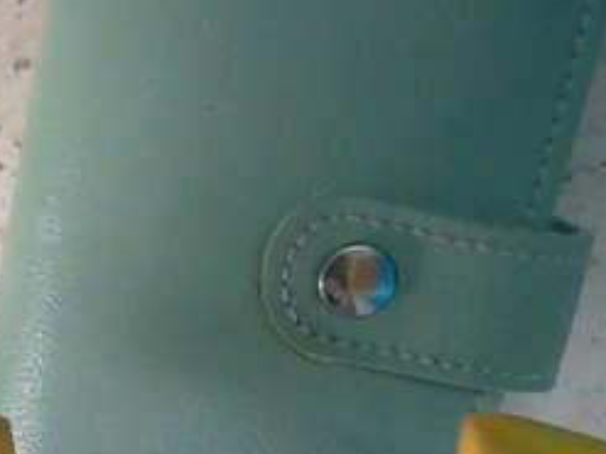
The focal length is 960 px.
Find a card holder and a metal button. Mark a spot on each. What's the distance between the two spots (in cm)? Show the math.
Card holder: at (293, 256), depth ~ 12.5 cm
Metal button: at (356, 280), depth ~ 12.3 cm
Gap across the image ~ 0.8 cm
Depth gap = 12.5 - 12.3 = 0.2 cm
Distance = sqrt(gap across the image**2 + depth gap**2) = sqrt(0.8**2 + 0.2**2) = 0.8 cm
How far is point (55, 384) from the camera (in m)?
0.134
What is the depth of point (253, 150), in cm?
12.5
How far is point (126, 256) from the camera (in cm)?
12.9
